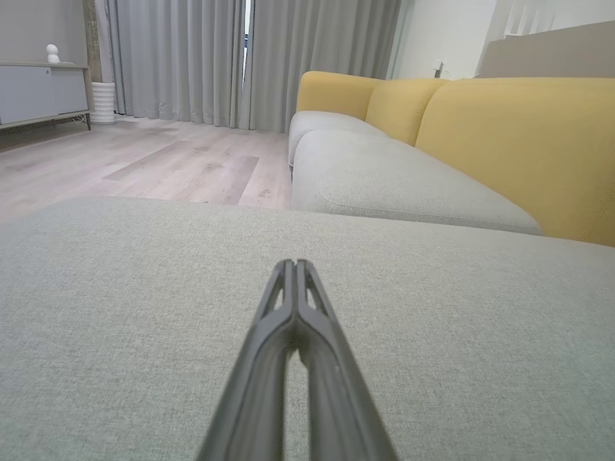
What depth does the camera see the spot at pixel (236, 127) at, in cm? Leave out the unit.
355.4
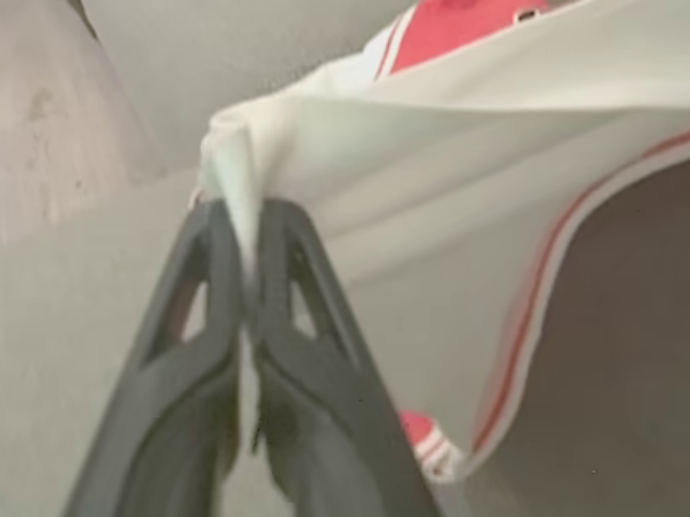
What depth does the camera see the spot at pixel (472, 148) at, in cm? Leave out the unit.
11.2
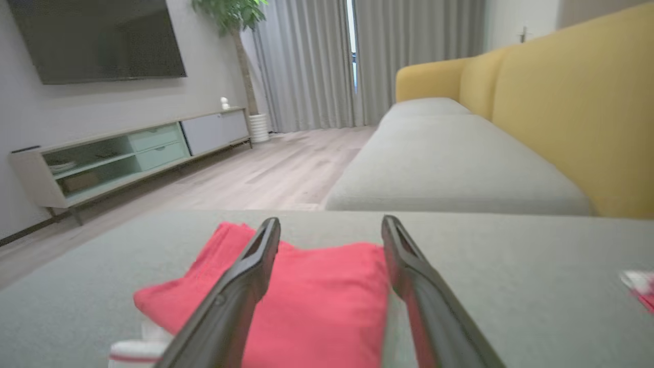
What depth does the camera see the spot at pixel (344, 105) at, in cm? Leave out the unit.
356.1
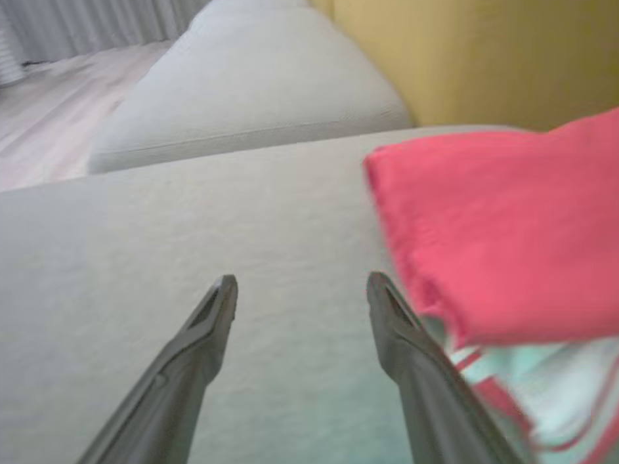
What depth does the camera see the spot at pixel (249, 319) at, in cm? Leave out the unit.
18.1
